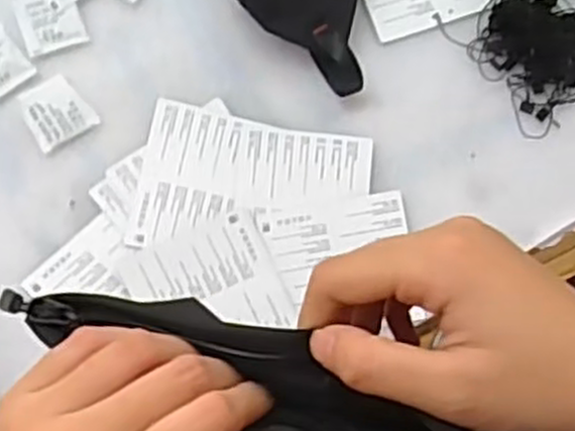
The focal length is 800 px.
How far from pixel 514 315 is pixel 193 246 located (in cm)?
31.9

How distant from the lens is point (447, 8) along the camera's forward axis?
1.896 feet

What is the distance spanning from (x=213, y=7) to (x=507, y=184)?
23.7 centimetres

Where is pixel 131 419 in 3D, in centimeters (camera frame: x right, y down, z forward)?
(-4.9, 6.5, 25.6)

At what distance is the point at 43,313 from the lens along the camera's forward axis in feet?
1.029

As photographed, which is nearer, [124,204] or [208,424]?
[208,424]

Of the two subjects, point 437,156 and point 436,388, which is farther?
point 437,156

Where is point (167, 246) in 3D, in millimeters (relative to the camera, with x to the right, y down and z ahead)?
(-78, 21, 542)

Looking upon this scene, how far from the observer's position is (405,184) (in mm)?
550

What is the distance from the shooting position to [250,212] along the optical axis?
0.546 metres

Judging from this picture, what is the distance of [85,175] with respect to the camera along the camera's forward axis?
554 millimetres

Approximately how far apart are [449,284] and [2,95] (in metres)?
0.398

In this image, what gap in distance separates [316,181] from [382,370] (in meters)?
0.310

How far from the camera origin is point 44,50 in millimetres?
566

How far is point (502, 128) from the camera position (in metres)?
0.562

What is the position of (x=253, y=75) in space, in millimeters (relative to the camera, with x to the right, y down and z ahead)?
(-22, -95, 563)

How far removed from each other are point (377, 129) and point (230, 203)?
113 mm

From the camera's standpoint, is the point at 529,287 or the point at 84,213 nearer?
the point at 529,287

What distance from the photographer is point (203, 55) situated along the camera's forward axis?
0.565 meters

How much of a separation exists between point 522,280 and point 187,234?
31.6 centimetres

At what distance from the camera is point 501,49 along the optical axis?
0.571m
